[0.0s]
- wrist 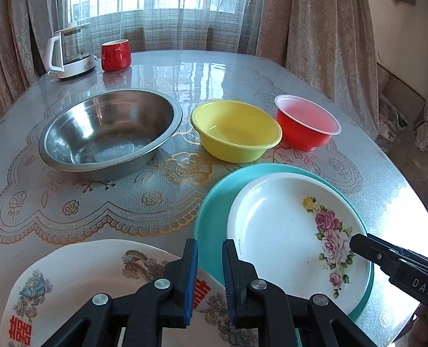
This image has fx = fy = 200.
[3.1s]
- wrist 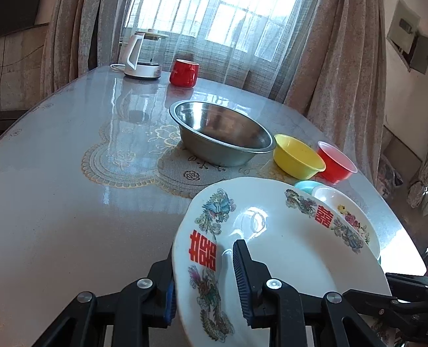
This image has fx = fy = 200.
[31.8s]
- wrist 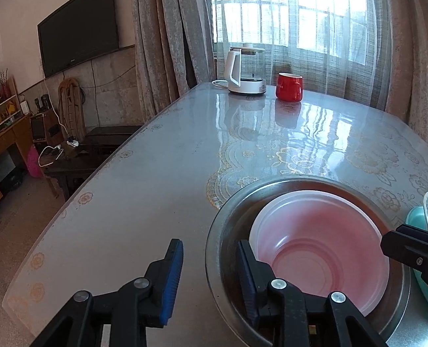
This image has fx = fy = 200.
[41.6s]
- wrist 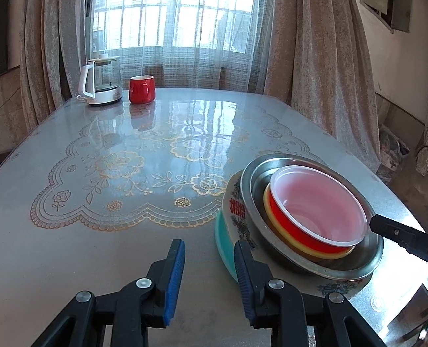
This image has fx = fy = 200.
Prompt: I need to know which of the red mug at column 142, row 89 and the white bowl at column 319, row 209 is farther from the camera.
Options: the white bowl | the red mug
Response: the red mug

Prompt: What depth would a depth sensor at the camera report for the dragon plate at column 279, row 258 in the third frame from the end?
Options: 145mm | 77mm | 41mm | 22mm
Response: 145mm

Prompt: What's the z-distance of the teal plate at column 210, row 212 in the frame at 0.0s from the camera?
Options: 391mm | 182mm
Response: 182mm

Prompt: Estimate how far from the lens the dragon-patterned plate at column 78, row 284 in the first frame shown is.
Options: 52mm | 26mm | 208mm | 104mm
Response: 104mm

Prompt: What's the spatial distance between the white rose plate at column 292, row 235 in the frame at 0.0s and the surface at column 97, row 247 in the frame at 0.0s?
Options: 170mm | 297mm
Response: 170mm

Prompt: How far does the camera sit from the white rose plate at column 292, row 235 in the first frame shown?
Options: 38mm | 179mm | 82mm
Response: 179mm

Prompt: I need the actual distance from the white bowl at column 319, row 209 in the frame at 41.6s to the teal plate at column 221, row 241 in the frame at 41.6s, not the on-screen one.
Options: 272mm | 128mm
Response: 128mm

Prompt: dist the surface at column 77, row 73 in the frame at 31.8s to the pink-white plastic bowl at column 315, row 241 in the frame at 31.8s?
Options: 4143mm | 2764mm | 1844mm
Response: 1844mm

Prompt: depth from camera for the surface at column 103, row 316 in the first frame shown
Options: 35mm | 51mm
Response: 51mm

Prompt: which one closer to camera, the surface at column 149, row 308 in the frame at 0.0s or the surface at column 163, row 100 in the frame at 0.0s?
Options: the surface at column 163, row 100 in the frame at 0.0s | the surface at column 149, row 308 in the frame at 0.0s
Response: the surface at column 149, row 308 in the frame at 0.0s

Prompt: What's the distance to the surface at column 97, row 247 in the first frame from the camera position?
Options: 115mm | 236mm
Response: 115mm

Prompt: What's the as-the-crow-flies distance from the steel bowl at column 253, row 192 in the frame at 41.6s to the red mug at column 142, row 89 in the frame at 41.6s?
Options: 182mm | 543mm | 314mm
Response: 543mm

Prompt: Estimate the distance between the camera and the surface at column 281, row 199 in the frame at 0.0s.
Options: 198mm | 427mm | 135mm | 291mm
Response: 198mm

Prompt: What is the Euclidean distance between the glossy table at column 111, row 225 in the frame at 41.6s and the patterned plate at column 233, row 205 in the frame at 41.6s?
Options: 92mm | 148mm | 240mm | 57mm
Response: 148mm

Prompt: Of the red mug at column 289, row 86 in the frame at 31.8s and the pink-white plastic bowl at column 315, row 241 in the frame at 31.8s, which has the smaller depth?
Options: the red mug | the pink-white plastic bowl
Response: the pink-white plastic bowl

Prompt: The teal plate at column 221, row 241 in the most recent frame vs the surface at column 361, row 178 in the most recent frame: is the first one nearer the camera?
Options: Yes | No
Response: Yes

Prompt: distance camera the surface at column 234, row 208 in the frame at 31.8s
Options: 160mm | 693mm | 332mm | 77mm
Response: 160mm

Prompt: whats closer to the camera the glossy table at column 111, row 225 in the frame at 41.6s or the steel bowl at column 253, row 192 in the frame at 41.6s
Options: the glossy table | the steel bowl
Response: the steel bowl

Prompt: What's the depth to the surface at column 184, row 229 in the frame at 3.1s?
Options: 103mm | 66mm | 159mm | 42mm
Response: 103mm

